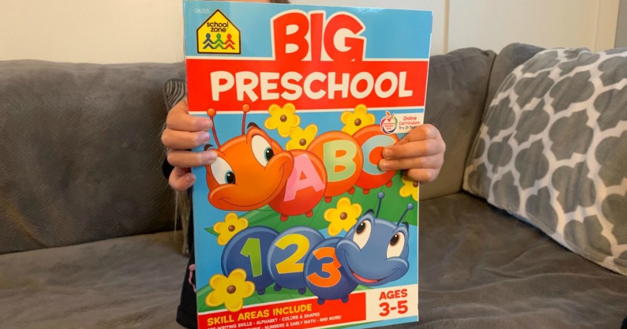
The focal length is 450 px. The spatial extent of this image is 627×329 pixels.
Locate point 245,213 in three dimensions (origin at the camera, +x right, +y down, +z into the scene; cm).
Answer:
(-8, 6, 54)

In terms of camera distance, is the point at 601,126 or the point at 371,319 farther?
the point at 601,126

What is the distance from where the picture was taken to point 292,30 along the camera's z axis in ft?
1.69

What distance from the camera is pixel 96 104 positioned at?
104 centimetres

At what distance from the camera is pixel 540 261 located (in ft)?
3.08

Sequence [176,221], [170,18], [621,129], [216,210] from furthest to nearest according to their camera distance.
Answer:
[170,18], [176,221], [621,129], [216,210]

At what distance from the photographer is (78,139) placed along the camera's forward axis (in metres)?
1.02

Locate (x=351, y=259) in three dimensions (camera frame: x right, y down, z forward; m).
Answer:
(0.05, 0.12, 0.58)

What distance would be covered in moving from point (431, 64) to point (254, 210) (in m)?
0.93

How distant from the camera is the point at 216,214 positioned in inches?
21.1

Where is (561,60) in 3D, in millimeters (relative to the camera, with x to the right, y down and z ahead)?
(625, -262, 1138)

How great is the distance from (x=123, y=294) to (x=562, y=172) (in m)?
0.95

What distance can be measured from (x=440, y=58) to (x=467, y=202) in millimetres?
426

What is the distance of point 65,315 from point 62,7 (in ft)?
2.71

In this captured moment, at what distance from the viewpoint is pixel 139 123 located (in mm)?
1064

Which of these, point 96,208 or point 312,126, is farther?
point 96,208

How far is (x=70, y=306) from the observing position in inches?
32.6

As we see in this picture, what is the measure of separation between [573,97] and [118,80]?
1.05m

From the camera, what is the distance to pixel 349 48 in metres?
0.54

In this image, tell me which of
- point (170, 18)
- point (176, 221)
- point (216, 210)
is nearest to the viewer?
point (216, 210)

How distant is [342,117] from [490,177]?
2.54 ft

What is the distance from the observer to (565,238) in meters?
0.96
